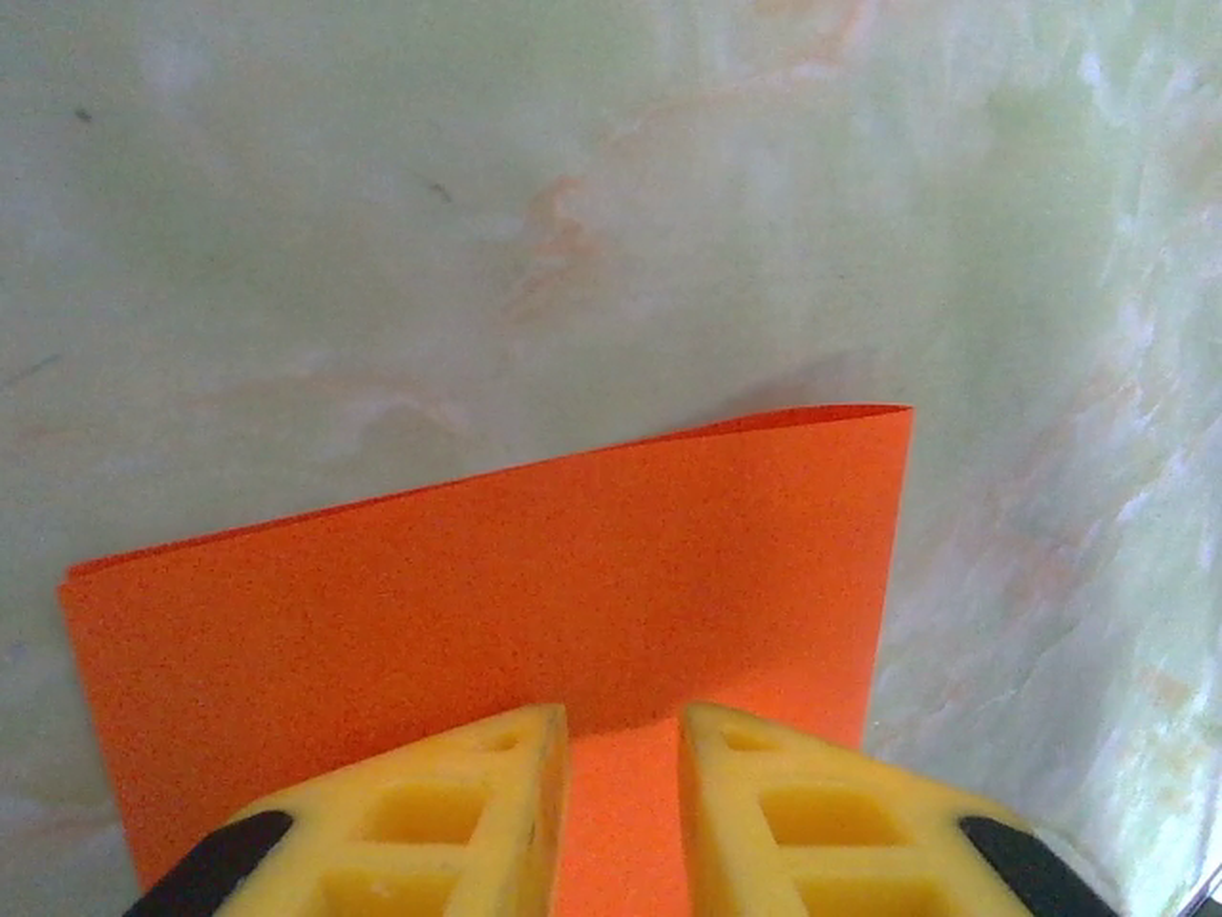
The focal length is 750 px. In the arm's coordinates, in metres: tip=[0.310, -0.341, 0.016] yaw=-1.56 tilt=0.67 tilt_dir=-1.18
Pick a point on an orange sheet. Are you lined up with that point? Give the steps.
Orange sheet: at (631, 581)
Going straight down, the gripper lands at: (619, 692)
Offset right in the picture: about 0.001 m
Offset up in the picture: about 0.015 m
Picture right, in the arm's axes = (cos(yaw), sin(yaw)) = (cos(-1.56), sin(-1.56)) = (0.011, -1.000)
Picture up, in the arm's axes = (-sin(yaw), cos(yaw)) = (1.000, 0.011)
Move = offset right * picture right + offset up * picture up = 0.001 * (0.011, -1.000) + 0.015 * (1.000, 0.011) = (0.015, -0.001) m
Target = tip + move = (0.310, -0.341) + (0.015, -0.001) = (0.325, -0.342) m
Distance to move = sqrt(0.015^2 + (-0.001)^2) = 0.015 m
Lined up (within 0.02 m)? 0.015 < 0.02, so yes
